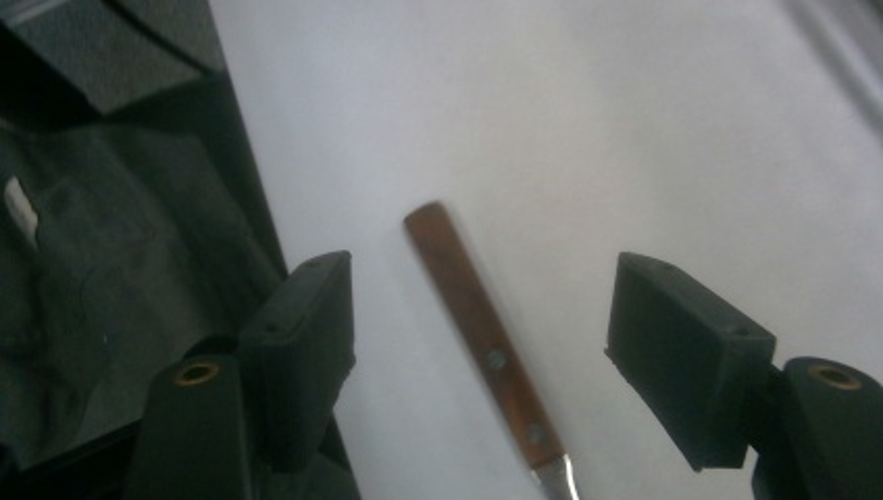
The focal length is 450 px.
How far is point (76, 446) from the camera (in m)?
0.188
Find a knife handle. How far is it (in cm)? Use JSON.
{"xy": [434, 236], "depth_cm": 17.5}
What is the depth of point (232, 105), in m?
0.321
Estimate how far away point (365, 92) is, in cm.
19.2
